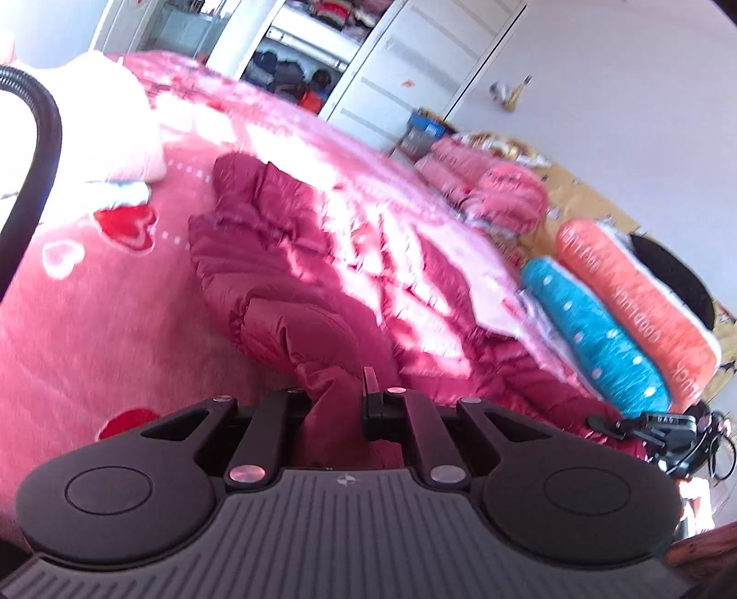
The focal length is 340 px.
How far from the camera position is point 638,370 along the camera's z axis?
58.8 cm

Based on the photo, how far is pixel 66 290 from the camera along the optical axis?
204 millimetres

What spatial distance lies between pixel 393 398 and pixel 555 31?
279.8 cm

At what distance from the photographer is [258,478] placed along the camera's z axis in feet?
0.187

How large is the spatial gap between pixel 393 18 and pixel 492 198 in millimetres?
1667

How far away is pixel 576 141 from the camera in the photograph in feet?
4.804

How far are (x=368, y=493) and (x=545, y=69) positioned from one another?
255.8 centimetres

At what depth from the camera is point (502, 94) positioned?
189.0cm

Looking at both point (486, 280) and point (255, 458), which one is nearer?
point (255, 458)

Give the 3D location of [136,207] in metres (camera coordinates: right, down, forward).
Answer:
(-0.235, -0.086, 0.306)

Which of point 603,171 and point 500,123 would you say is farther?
point 500,123

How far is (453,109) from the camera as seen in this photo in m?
2.390

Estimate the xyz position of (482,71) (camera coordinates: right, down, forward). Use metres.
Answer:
(1.023, -1.718, 2.172)

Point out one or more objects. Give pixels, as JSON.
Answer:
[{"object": "pink blanket", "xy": [92, 332]}]

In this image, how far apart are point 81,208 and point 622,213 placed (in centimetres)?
174.0

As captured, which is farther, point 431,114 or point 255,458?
point 431,114

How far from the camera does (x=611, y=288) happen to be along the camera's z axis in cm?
70.7

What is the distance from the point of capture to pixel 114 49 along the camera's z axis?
1544mm
